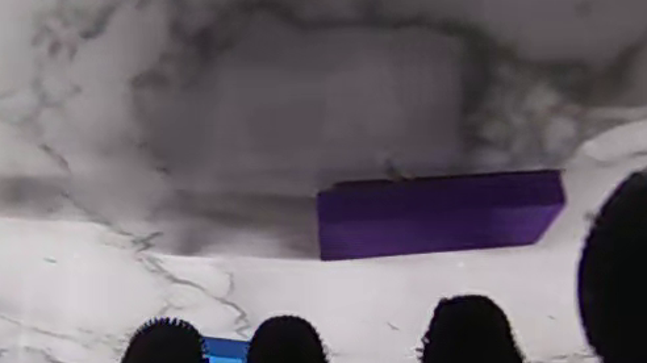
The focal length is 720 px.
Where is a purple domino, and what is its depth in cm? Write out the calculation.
Location: (435, 212)
Opposite edges: (317, 222), (564, 205)
Apparent size = sqrt((564 - 317)**2 + (222 - 205)**2) = 248 px
True size ~ 4.4 cm
Depth = focal length * true size / apparent size = 720 * 4.4 / 248 = 12.8 cm
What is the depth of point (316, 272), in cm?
18.3
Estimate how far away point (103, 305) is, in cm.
21.5
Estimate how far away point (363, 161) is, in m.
0.126
